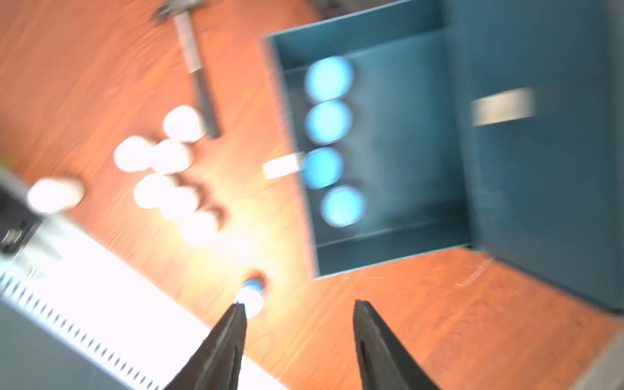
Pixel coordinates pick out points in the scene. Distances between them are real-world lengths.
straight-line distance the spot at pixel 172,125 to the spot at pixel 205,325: 25.9 centimeters
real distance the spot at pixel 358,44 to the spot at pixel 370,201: 14.5 centimeters
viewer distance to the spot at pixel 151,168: 28.9 centimeters
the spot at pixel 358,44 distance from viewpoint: 21.0 centimeters
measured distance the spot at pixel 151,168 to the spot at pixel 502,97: 35.2 centimeters
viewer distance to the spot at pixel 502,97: 11.5 centimeters
